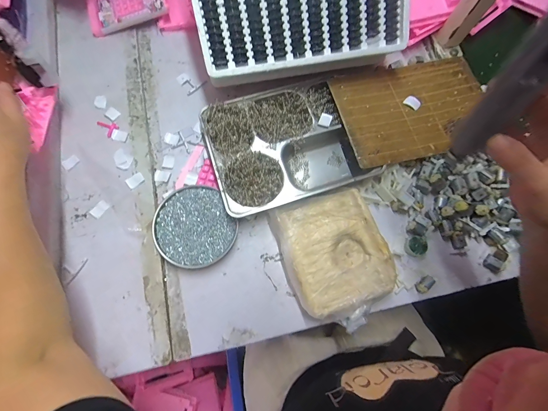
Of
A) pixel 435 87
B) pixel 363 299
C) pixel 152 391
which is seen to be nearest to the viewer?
pixel 363 299

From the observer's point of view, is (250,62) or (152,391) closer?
(250,62)

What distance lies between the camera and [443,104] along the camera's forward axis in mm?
501

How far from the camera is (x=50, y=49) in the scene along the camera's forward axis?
0.53m

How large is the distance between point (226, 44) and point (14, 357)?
1.537 ft

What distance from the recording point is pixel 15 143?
0.30 m

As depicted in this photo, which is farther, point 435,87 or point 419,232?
point 435,87

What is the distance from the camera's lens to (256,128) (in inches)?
18.45

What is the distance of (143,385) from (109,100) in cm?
64.6

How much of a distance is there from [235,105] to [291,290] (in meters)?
0.34

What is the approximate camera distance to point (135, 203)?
1.504 feet

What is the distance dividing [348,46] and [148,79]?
0.39 metres

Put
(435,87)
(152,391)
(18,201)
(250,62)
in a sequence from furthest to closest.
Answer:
(152,391) → (435,87) → (250,62) → (18,201)

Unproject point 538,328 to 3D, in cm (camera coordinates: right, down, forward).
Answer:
(35.5, 16.5, 35.7)

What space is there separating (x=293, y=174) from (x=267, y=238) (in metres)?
0.12

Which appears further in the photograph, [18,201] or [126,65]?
[126,65]

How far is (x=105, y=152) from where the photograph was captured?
0.48 m

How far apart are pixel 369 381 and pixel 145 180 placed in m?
0.45

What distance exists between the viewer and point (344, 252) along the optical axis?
44.5 centimetres

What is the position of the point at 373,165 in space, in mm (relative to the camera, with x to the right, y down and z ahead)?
(168, -67, 450)

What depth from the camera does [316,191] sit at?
0.46m

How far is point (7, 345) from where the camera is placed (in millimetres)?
243

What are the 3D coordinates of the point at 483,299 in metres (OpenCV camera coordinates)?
(0.491, 0.220, 0.623)
